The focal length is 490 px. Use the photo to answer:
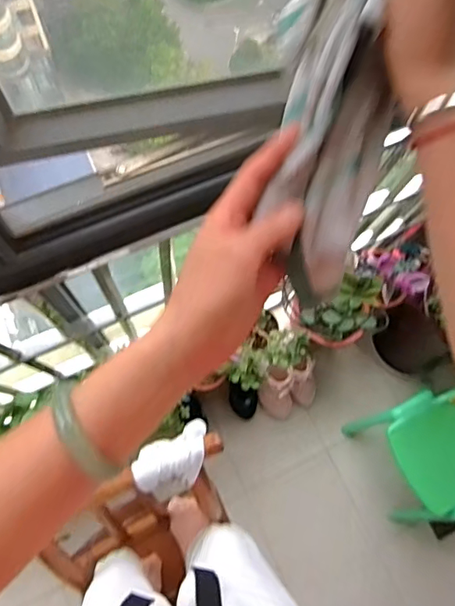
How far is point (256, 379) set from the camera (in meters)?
1.455

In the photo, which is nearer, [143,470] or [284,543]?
[143,470]

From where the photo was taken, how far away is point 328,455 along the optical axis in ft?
5.652

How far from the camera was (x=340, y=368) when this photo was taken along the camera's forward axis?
1.807 meters

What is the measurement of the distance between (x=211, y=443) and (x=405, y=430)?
72.2 centimetres

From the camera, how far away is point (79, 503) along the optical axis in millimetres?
320

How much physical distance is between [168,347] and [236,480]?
4.843 feet

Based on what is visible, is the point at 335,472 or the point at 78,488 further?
the point at 335,472

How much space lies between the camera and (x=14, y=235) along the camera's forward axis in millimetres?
545

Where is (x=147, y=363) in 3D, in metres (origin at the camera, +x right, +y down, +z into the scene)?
(-0.048, 0.034, 0.296)

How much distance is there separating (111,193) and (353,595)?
148.1 centimetres

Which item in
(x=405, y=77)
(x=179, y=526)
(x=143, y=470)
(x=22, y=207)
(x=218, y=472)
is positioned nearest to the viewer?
(x=405, y=77)

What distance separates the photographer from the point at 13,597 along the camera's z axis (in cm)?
156.8

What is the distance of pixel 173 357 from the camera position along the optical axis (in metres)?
0.297

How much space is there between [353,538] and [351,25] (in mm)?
1626

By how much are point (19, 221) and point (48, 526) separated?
13.68 inches

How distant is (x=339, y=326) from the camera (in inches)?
58.89

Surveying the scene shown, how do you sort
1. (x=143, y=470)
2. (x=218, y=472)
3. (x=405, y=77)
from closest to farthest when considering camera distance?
1. (x=405, y=77)
2. (x=143, y=470)
3. (x=218, y=472)

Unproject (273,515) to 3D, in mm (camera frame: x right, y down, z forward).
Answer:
(142, 672, 1714)

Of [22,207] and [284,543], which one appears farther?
[284,543]

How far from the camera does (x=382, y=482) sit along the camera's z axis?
1.601 m

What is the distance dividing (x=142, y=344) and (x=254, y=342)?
1264 millimetres

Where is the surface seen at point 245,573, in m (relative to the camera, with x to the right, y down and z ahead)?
(0.022, 0.365, 0.736)
